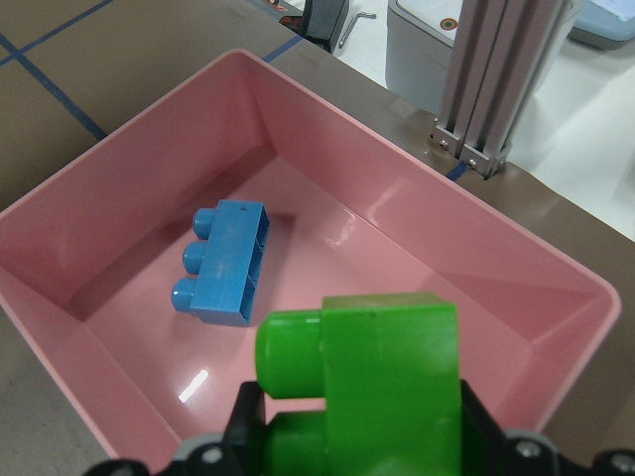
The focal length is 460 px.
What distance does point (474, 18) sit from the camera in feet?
1.03

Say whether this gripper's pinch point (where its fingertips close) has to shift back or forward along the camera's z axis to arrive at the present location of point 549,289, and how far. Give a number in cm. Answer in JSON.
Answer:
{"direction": "forward", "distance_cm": 12.5}

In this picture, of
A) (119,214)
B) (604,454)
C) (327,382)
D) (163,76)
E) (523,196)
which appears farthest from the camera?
(163,76)

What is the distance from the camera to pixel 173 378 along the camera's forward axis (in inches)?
13.52

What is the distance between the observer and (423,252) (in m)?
0.36

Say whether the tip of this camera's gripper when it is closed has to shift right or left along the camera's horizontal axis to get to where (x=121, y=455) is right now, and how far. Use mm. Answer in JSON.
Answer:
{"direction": "left", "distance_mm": 110}

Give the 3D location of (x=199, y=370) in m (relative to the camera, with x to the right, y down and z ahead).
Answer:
(-0.089, 0.099, 0.345)

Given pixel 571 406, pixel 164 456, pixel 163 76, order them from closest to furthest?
1. pixel 164 456
2. pixel 571 406
3. pixel 163 76

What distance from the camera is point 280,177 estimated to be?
1.401ft

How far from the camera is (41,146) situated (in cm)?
47.0

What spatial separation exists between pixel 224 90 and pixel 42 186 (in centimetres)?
15.7

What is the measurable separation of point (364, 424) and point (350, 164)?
251 mm

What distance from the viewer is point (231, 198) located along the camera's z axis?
41.8 cm

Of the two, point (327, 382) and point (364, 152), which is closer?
point (327, 382)

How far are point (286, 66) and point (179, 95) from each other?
186mm

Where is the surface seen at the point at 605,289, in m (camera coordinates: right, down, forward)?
(0.156, 0.028, 0.251)

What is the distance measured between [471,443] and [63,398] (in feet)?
1.07

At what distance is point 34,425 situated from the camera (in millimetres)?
336

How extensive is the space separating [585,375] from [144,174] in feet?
1.19

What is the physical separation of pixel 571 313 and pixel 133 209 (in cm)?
32.9

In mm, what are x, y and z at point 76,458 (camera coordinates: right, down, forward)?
(-171, 156, 323)

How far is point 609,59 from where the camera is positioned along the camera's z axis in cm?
58.5

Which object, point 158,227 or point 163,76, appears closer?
point 158,227

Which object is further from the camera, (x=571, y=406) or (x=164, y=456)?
(x=571, y=406)

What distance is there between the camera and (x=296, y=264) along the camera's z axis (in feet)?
1.25

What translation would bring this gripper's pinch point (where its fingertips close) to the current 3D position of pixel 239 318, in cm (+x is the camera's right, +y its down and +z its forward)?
(-7.1, 0.2, 18.0)

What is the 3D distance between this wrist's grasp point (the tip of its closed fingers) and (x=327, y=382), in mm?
32
